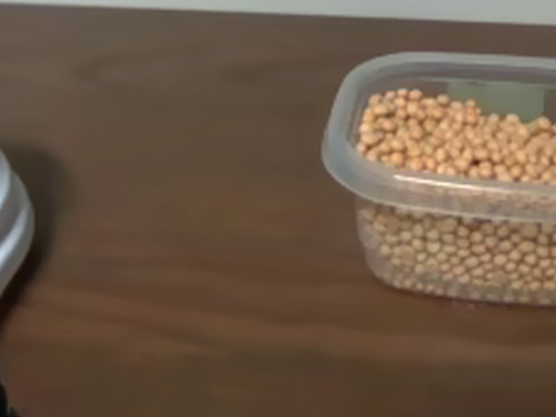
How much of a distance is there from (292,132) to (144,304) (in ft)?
0.516

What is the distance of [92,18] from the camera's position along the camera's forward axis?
0.632 m

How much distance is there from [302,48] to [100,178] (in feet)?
0.638

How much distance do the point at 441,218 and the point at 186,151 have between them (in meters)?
0.194

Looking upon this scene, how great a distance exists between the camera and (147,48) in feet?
1.912

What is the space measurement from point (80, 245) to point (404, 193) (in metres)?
0.173

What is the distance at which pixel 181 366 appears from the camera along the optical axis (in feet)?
1.108

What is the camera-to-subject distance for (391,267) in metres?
0.353

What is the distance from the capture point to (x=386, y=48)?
0.569 meters

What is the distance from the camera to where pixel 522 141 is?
35.8 centimetres

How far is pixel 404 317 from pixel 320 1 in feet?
1.112

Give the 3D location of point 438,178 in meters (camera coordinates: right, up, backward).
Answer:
(0.063, 0.011, -0.306)

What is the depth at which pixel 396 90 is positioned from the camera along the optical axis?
1.255 feet

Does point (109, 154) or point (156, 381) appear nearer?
point (156, 381)

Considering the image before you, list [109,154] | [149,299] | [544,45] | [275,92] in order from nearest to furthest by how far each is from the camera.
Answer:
[149,299] < [109,154] < [275,92] < [544,45]

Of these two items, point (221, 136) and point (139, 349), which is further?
point (221, 136)

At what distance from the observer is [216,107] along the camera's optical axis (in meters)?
0.510

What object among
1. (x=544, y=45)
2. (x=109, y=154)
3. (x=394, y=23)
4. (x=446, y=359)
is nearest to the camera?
(x=446, y=359)

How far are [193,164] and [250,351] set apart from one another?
148mm

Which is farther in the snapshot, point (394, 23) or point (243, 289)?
point (394, 23)

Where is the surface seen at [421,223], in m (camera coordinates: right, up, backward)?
(0.059, -0.006, -0.323)

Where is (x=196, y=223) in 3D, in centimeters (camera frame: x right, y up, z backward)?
(-3.9, -0.7, -41.3)

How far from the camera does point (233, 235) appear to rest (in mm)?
404
